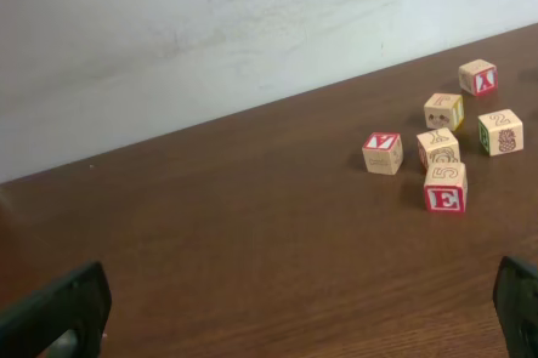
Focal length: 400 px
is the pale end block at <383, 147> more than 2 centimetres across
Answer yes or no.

yes

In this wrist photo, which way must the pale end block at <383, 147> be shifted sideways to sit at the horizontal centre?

left

